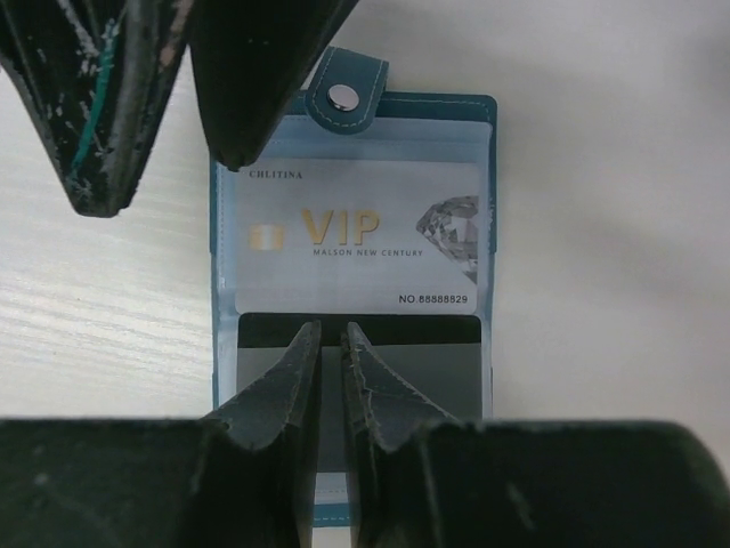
<question>Is the surface at (80, 166) further back in the scene than the pale VIP card located at (356, 234)?</question>
<answer>no</answer>
<question>Next: the surface at (464, 496) or the dark card located at (424, 365), which is closer to the camera?</question>
<answer>the surface at (464, 496)</answer>
<question>How far into the scene is the card holder located at (424, 105), counting from the camera in millimetres?</question>
<answer>179 mm</answer>
